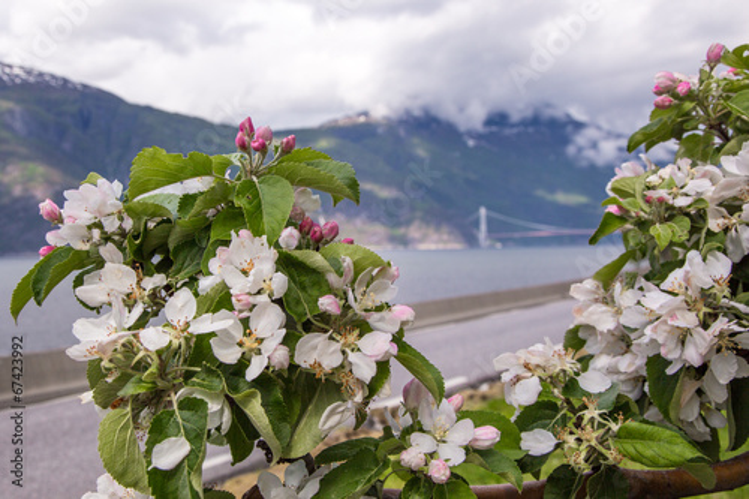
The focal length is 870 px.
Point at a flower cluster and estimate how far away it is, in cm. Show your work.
Position in the image: (438, 433)
Opposite edges: (402, 406), (465, 454)
Size in pixels = √((465 − 402)² + (454 − 406)²) = 79 px
True size ≈ 5.2 cm
Distance = focal length × true size / size in pixels = 870 × 5.2 / 79 = 57.3 cm
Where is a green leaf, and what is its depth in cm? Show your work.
Position in the image: (168, 170)
Opposite edges: (131, 176), (225, 159)
Size in pixels = √((225 − 131)² + (176 − 159)²) = 96 px
True size ≈ 6.2 cm
Distance = focal length × true size / size in pixels = 870 × 6.2 / 96 = 56.2 cm
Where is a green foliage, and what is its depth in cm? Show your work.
Position in the image: (655, 445)
Opposite edges: (616, 436), (704, 459)
Size in pixels = √((704 − 616)² + (459 − 436)²) = 91 px
True size ≈ 6.5 cm
Distance = focal length × true size / size in pixels = 870 × 6.5 / 91 = 62.1 cm
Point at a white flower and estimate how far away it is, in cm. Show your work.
Position in the image: (252, 342)
Opposite edges: (222, 361), (283, 313)
Size in pixels = √((283 − 222)² + (361 − 313)²) = 78 px
True size ≈ 4.6 cm
Distance = focal length × true size / size in pixels = 870 × 4.6 / 78 = 51.3 cm
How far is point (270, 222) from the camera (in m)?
0.54
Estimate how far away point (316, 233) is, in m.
0.57
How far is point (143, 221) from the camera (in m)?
0.58
